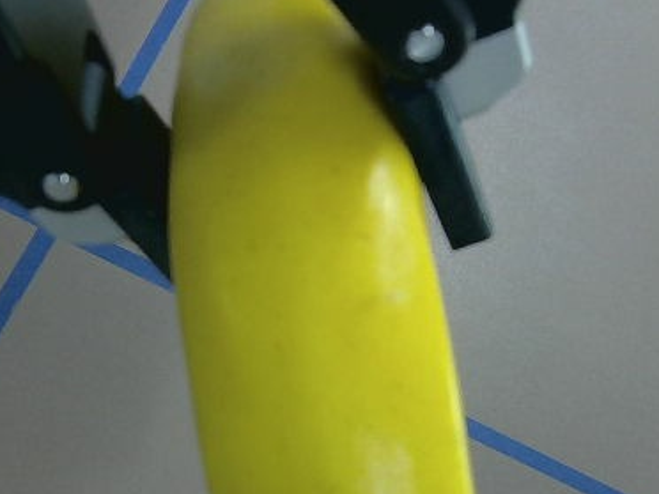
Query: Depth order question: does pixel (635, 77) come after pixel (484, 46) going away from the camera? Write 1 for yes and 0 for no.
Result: 1
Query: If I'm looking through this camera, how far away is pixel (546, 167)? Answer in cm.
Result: 51.4
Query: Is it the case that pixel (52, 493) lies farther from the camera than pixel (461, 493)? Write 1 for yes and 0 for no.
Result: 1
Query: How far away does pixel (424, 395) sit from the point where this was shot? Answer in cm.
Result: 11.1
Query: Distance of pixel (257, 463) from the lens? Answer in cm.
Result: 10.8
